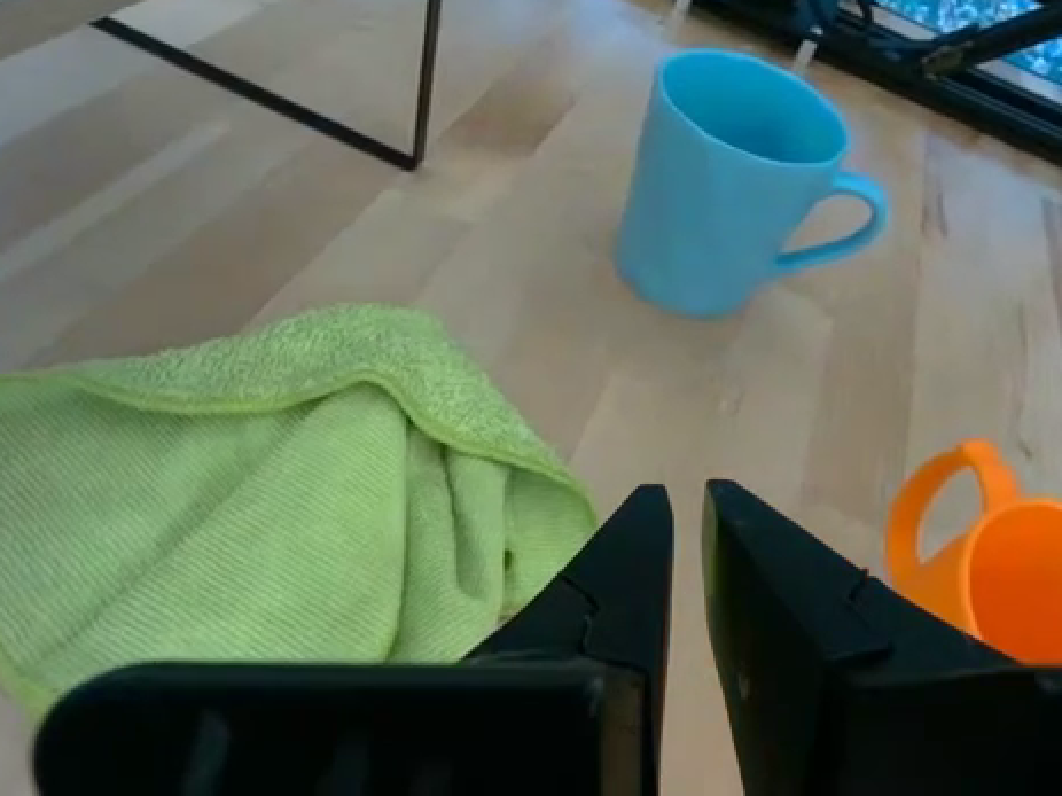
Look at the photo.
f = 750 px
Which lateral direction should the green cloth located at (253, 475) be displaced in so that it is horizontally centred in the frame, the camera remaining stationary?
Answer:
right
From the orange mug located at (1053, 590) to the blue mug located at (732, 177): what is the 3D move in camera-relative left/right, up/down and forward/back?
Answer:
left by 8.9 cm; up by 14.8 cm; forward by 6.7 cm
I'm curious, is the blue mug located at (732, 177) narrower than 8.8 cm?
Answer:
no
Vertically in the frame, which direction is the blue mug located at (732, 177) from the green cloth located at (253, 475): down or up?
Answer:
up
